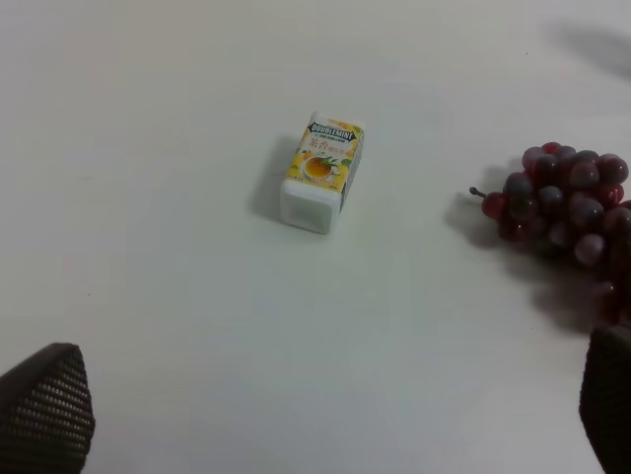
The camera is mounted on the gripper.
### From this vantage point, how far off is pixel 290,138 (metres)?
I'd estimate 0.472 m.

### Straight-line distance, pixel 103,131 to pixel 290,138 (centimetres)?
roughly 14.4 cm

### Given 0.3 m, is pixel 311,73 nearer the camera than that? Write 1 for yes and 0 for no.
0

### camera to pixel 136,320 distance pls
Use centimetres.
Roughly 38.4 cm from the viewpoint.

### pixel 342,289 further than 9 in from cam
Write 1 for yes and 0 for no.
1

